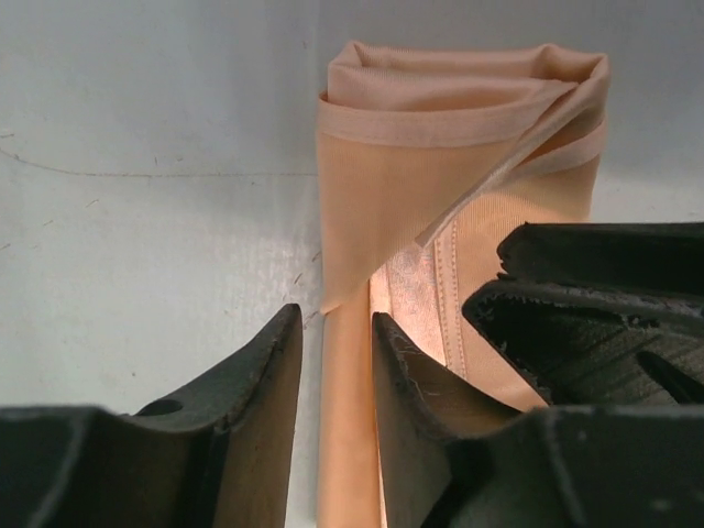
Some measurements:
**Is the gap between the camera and the spot at <290, 120> smaller than 200 mm?**
yes

**how far is the spot at <589, 240> from the spot at <531, 67> in real life
I need it in mm.**
distance from the spot at <531, 67> to the spot at <589, 240> is roughly 56 mm

**I'd like the distance from the camera to the spot at <332, 257>. I need it in mm.**
Looking through the camera, the spot at <332, 257> is about 147 mm away.

